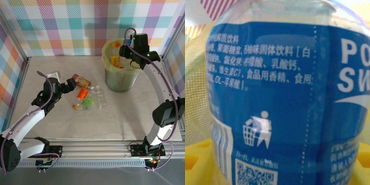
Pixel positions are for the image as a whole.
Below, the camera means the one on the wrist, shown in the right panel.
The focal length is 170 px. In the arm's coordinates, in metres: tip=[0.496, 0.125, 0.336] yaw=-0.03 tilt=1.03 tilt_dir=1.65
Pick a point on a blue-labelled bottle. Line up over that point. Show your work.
Blue-labelled bottle: pixel (284, 97)
Where the gripper would land: (275, 145)
Gap right in the picture ≈ 0.011 m
Gap up in the picture ≈ 0.006 m
Picture right, in the arm's axes = (cos(yaw), sin(yaw)) = (cos(-0.03), sin(-0.03)) = (1.000, -0.030)
Picture up, in the arm's axes = (-sin(yaw), cos(yaw)) = (0.030, 1.000)
Move = gap right × picture right + gap up × picture up = 0.011 × (1.000, -0.030) + 0.006 × (0.030, 1.000) = (0.011, 0.006) m
New position = tip + move = (0.496, 0.125) + (0.011, 0.006) = (0.507, 0.131) m
Distance to move = √(0.011² + 0.006²) = 0.013 m
Lined up to begin with (within 0.02 m)? 0.013 < 0.02, so yes
